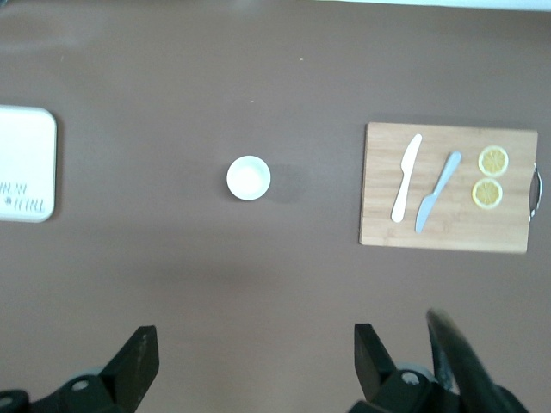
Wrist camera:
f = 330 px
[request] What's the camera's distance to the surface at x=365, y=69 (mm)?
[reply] 644
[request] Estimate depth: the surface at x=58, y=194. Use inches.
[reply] 26.1
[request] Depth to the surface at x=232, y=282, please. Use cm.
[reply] 66.6
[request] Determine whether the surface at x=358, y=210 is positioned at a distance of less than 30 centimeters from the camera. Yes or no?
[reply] No.
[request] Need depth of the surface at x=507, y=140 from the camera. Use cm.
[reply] 63.9
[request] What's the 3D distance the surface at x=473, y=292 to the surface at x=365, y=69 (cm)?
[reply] 49.1
